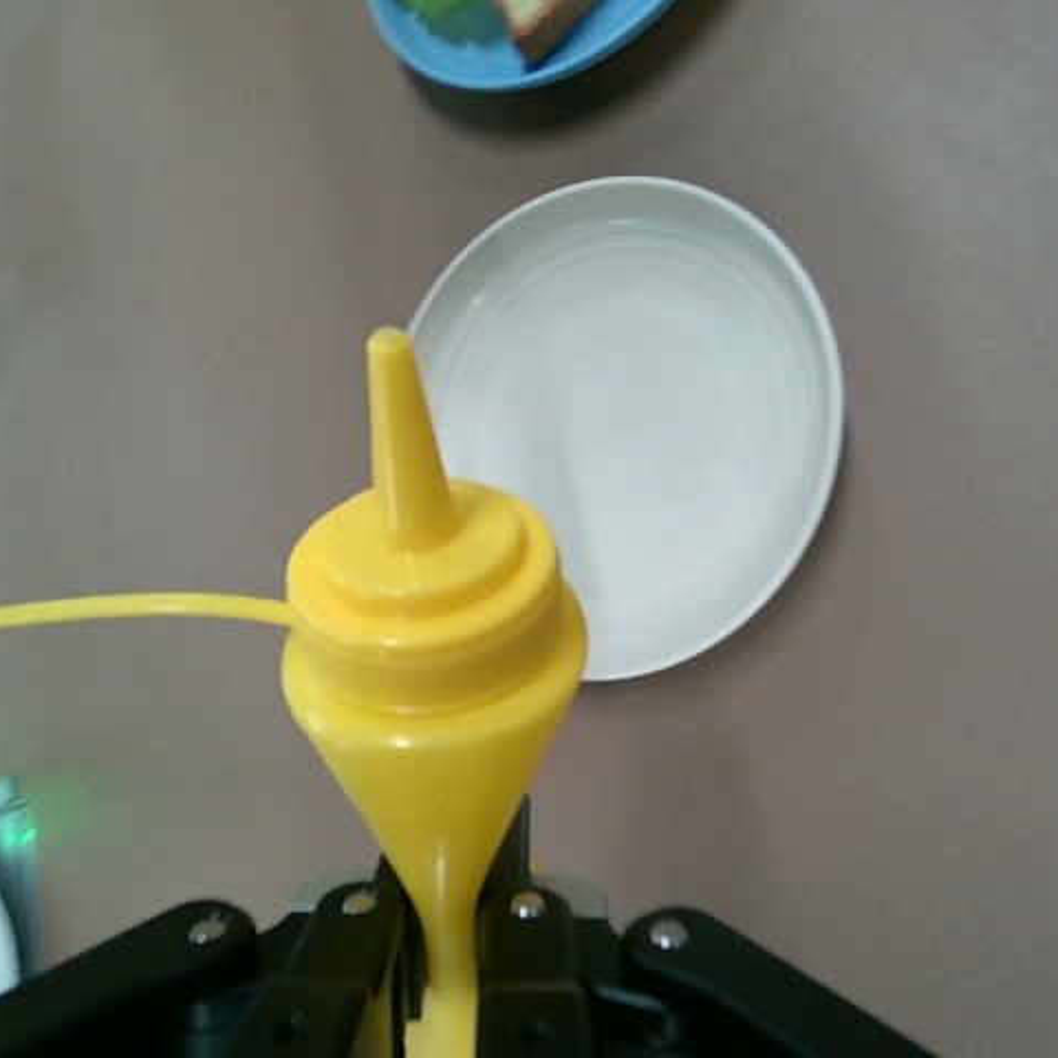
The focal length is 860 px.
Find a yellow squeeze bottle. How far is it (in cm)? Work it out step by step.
Location: (439, 644)
Endpoints: (284, 658), (551, 735)
Apparent size = sqrt((551 - 284)**2 + (735 - 658)**2) = 278 px
True size ~ 3.8 cm
Distance = focal length * true size / apparent size = 860 * 3.8 / 278 = 11.8 cm
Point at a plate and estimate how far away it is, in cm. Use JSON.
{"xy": [631, 353], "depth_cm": 35.0}
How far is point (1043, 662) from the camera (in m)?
0.28
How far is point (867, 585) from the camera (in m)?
0.31
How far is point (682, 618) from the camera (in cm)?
32.6
